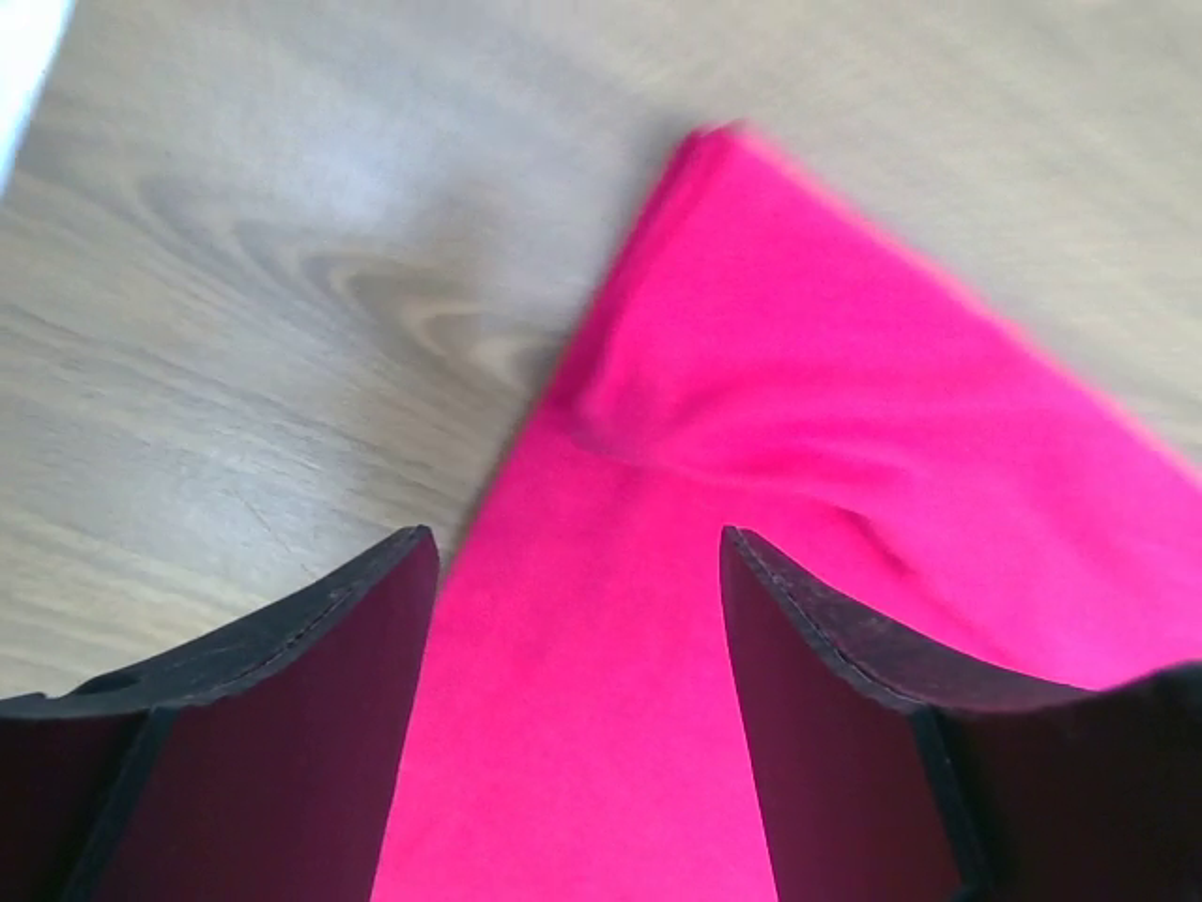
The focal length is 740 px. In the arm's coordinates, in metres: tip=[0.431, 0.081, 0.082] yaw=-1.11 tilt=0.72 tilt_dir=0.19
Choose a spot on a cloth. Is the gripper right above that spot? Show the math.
Cloth: at (770, 374)
Where the gripper would land: (535, 477)
Gap right in the picture ≈ 0.067 m
Gap up in the picture ≈ 0.028 m
Picture right, in the arm's axes = (cos(yaw), sin(yaw)) = (cos(-1.11), sin(-1.11)) = (0.445, -0.896)
Picture up, in the arm's axes = (-sin(yaw), cos(yaw)) = (0.896, 0.445)
Move = gap right * picture right + gap up * picture up = 0.067 * (0.445, -0.896) + 0.028 * (0.896, 0.445) = (0.055, -0.048) m
Target = tip + move = (0.431, 0.081) + (0.055, -0.048) = (0.486, 0.033) m
Distance to move = sqrt(0.055^2 + (-0.048)^2) = 0.073 m
Lined up (within 0.02 m)? 0.073 >= 0.02, so no
